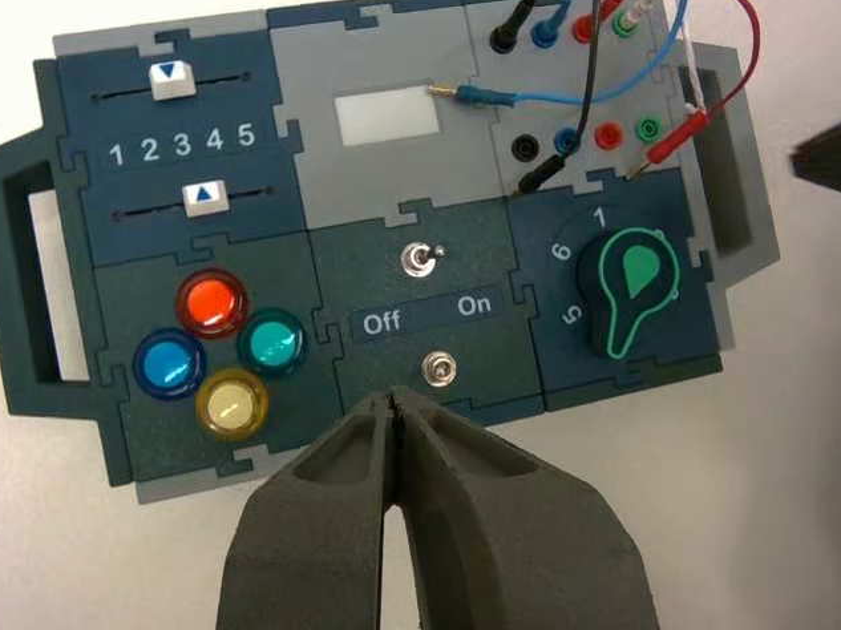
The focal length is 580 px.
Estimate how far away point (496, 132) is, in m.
0.29
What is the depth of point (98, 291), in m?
0.26
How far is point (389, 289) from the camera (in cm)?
27.8
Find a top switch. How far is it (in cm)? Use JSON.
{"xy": [172, 75], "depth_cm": 25.4}
